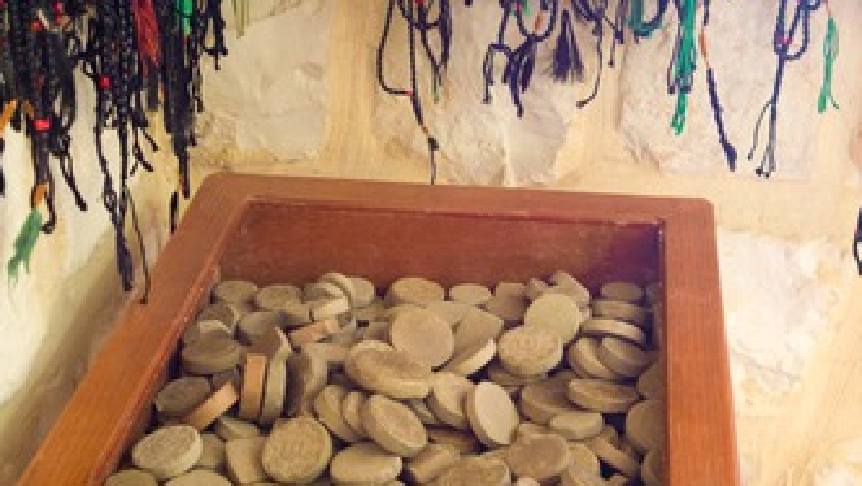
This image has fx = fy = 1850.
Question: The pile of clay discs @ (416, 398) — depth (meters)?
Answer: 1.342

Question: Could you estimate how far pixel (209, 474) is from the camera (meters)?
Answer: 1.269

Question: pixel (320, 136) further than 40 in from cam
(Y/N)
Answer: Y

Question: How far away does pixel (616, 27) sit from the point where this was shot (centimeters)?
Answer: 157.5

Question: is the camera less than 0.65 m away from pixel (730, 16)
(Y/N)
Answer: N

